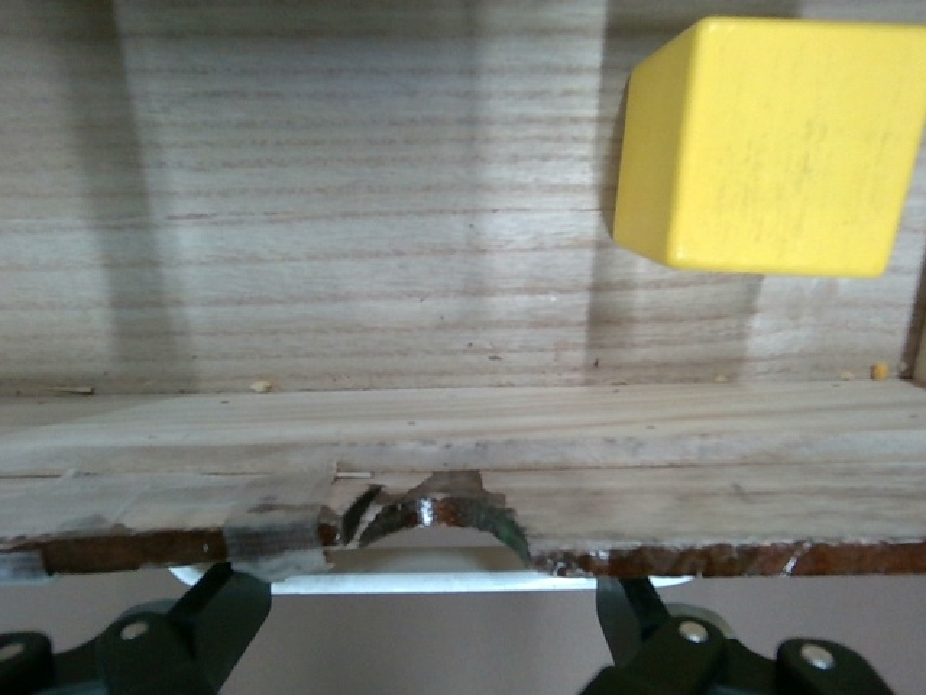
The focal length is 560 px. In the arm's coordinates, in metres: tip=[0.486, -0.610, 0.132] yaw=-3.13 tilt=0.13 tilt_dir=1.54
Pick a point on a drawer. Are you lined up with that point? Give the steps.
Drawer: at (362, 261)
Spot straight below the gripper: (439, 503)
Gap right in the picture ≈ -0.022 m
Gap up in the picture ≈ 0.087 m
Picture right, in the arm's axes = (cos(yaw), sin(yaw)) = (cos(-3.13), sin(-3.13)) = (-1.000, -0.012)
Picture up, in the arm's axes = (-sin(yaw), cos(yaw)) = (0.012, -1.000)
Move = gap right × picture right + gap up × picture up = -0.022 × (-1.000, -0.012) + 0.087 × (0.012, -1.000) = (0.023, -0.087) m
Target = tip + move = (0.486, -0.610) + (0.023, -0.087) = (0.509, -0.697) m
Distance to move = √(0.023² + (-0.087)²) = 0.090 m
Lined up (within 0.02 m)? 0.090 ≥ 0.02, so no
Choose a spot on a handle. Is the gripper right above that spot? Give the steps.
Handle: at (434, 582)
Spot straight below the gripper: (439, 503)
Gap right in the picture ≈ -0.002 m
Gap up in the picture ≈ -0.030 m
Picture right, in the arm's axes = (cos(yaw), sin(yaw)) = (cos(-3.13), sin(-3.13)) = (-1.000, -0.012)
Picture up, in the arm's axes = (-sin(yaw), cos(yaw)) = (0.012, -1.000)
Move = gap right × picture right + gap up × picture up = -0.002 × (-1.000, -0.012) + (-0.030) × (0.012, -1.000) = (0.002, 0.030) m
Target = tip + move = (0.486, -0.610) + (0.002, 0.030) = (0.488, -0.580) m
Distance to move = √(0.002² + 0.030²) = 0.030 m
Lined up (within 0.02 m)? 0.030 ≥ 0.02, so no
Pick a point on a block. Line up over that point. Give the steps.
Block: at (766, 144)
Spot straight below the gripper: (439, 503)
Gap right in the picture ≈ 0.081 m
Gap up in the picture ≈ 0.115 m
Picture right, in the arm's axes = (cos(yaw), sin(yaw)) = (cos(-3.13), sin(-3.13)) = (-1.000, -0.012)
Picture up, in the arm's axes = (-sin(yaw), cos(yaw)) = (0.012, -1.000)
Move = gap right × picture right + gap up × picture up = 0.081 × (-1.000, -0.012) + 0.115 × (0.012, -1.000) = (-0.080, -0.116) m
Target = tip + move = (0.486, -0.610) + (-0.080, -0.116) = (0.406, -0.726) m
Distance to move = √((-0.080)² + (-0.116)²) = 0.141 m
Already lined up (within 0.02 m)? 0.141 ≥ 0.02, so no
